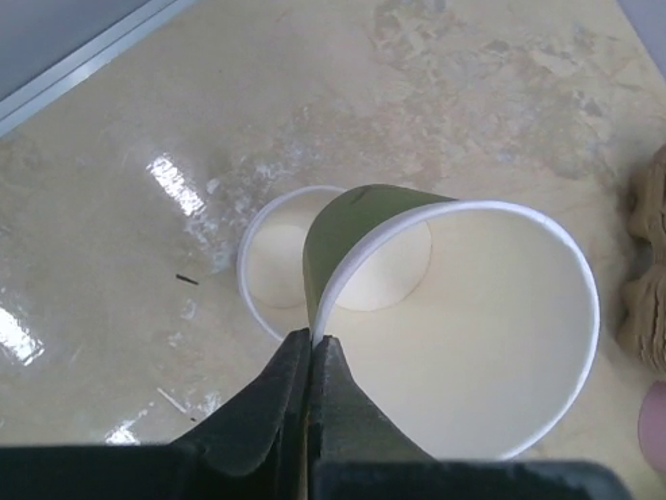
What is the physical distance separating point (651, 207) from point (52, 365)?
19.30 inches

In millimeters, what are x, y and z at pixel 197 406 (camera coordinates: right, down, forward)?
(-98, 113, 380)

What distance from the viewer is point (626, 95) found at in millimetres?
507

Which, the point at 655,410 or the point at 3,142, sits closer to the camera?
the point at 3,142

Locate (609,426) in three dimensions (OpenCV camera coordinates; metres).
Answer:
(0.266, 0.169, 0.493)

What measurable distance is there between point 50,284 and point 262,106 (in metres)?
0.194

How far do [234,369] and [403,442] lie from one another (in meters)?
0.328

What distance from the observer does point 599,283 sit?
0.494 m

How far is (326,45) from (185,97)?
11.8cm

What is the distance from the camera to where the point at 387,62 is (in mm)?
431

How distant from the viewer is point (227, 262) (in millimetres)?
389

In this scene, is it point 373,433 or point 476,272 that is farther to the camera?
point 476,272

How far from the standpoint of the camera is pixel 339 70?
418mm

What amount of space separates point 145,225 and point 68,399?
0.421 feet

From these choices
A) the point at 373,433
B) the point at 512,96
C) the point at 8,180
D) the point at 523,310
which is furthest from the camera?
the point at 512,96

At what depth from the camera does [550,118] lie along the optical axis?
1.572 ft

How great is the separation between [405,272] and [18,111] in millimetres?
287

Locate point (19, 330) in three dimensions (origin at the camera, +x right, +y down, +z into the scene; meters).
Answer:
(-0.206, 0.053, 0.347)

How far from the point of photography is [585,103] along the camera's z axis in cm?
49.2

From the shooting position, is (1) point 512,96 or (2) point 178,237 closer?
(2) point 178,237

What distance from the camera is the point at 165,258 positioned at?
37.5 centimetres

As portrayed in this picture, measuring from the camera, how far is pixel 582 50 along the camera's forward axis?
0.492m

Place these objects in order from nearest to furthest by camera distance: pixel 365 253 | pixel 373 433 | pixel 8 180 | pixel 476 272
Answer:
pixel 373 433, pixel 365 253, pixel 476 272, pixel 8 180
